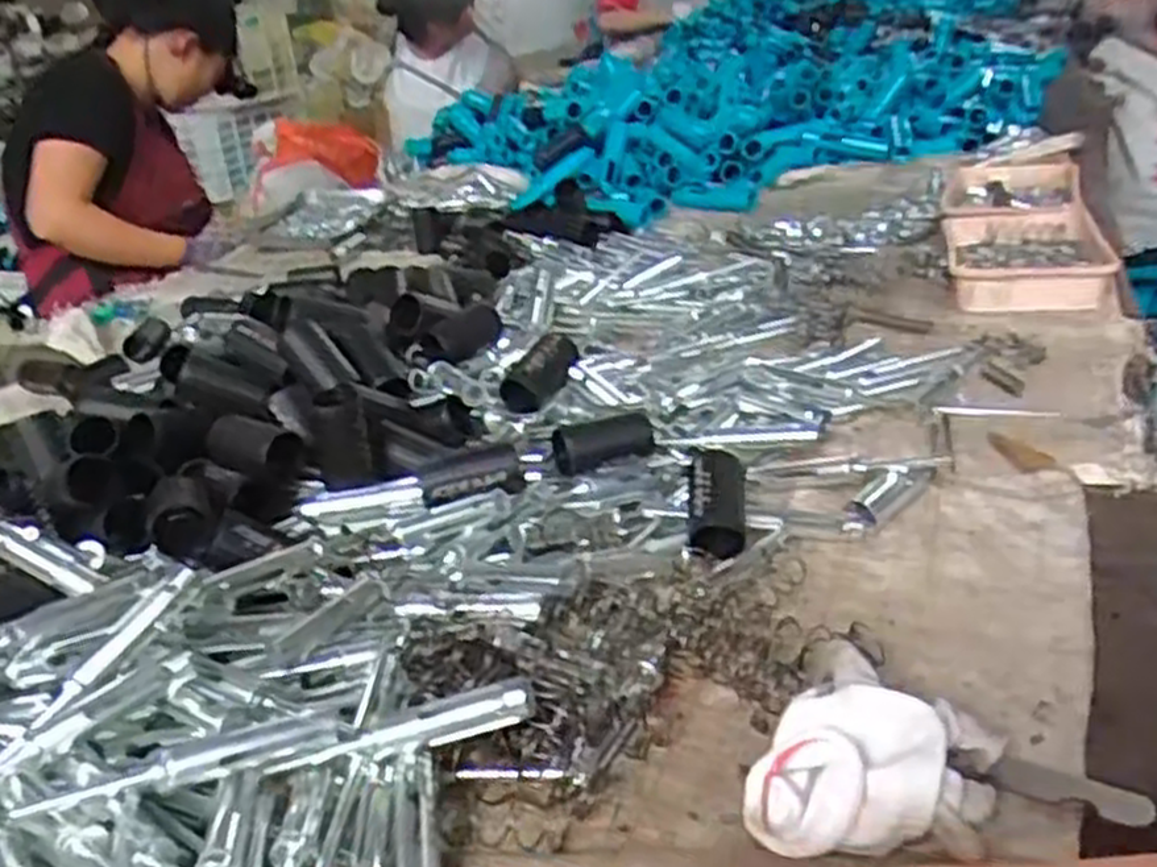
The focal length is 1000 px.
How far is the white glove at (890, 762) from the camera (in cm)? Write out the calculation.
Endpoints: (742, 792), (996, 792)
True size ≈ 10.6 cm
Apparent size = 996 − 742 = 254 px
Depth = focal length × true size ÷ apparent size = 1000 × 10.6 ÷ 254 = 41.7 cm
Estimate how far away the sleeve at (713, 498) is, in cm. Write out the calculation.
Endpoints: (718, 450), (716, 559)
True size ≈ 6.5 cm
Apparent size = √((718 − 716)² + (559 − 450)²) = 109 px
Depth = focal length × true size ÷ apparent size = 1000 × 6.5 ÷ 109 = 59.6 cm
